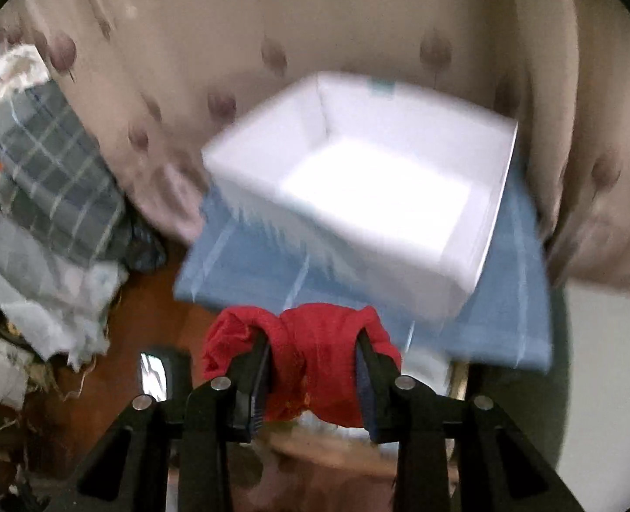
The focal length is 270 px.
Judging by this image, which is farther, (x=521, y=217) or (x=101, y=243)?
(x=101, y=243)

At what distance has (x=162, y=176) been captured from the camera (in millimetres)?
642

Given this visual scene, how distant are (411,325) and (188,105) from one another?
0.58m

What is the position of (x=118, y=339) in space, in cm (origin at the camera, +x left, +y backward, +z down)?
(79.6, -84.1, 33.4)

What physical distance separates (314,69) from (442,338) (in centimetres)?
48.9

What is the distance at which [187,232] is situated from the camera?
71.1 centimetres

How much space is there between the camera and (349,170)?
37.4 cm

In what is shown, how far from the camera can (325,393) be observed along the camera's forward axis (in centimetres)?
10.1

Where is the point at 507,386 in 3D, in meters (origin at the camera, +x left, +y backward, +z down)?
(-0.350, -0.353, 0.234)

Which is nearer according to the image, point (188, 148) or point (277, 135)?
point (277, 135)

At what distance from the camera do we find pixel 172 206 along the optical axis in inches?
27.52

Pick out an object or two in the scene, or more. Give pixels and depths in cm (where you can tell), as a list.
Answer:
- open white box [380,194]: 34.1 cm
- patterned beige fabric [227,33]
- blue cloth [271,269]: 30.6 cm

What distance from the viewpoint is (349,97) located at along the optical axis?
31.2 centimetres

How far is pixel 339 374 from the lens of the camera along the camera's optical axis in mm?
100

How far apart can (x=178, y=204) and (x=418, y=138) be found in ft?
2.14

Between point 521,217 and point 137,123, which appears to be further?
point 137,123

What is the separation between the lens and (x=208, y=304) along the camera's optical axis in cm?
29.8

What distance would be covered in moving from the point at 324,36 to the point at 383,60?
0.11m
